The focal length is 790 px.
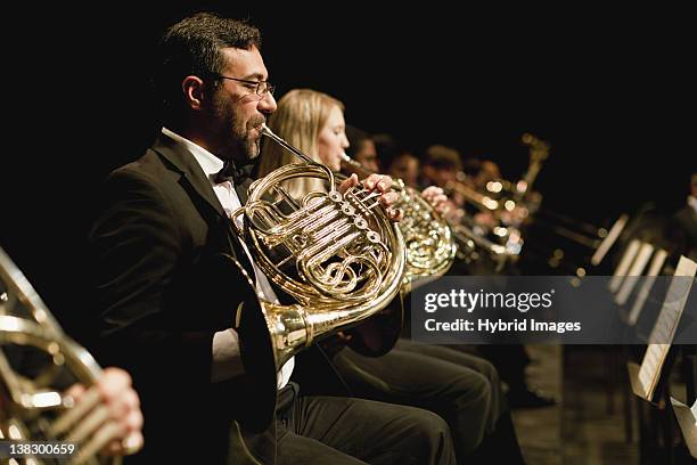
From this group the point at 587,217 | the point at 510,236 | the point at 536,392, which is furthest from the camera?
the point at 587,217

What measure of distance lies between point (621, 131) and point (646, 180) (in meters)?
0.55

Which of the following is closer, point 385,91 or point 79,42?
point 79,42

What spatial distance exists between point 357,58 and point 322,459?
4.09m

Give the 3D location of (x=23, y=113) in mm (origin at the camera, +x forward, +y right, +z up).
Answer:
(2576, -1065, 390)

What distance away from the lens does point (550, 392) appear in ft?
14.5

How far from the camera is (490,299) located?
13.2 ft

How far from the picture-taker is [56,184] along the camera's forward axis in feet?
8.59

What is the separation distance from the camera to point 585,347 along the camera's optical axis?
561 cm

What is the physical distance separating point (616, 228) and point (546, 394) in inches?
39.4

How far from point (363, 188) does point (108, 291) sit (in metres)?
0.69

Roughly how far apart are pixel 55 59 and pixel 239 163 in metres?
1.09

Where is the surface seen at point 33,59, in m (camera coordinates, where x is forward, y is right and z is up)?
(2.60, -1.04, 0.57)

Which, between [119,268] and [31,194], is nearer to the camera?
[119,268]

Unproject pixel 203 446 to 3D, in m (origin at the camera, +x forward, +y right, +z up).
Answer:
(1.54, -0.28, -0.42)

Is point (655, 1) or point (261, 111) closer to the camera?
point (261, 111)

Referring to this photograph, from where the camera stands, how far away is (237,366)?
1512 mm

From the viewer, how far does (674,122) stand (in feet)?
23.5

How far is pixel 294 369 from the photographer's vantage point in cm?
209

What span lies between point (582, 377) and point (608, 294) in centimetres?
118

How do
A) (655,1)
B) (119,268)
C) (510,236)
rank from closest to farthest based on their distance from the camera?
(119,268)
(510,236)
(655,1)

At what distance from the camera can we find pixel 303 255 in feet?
5.51

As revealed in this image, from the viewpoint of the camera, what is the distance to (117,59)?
282cm
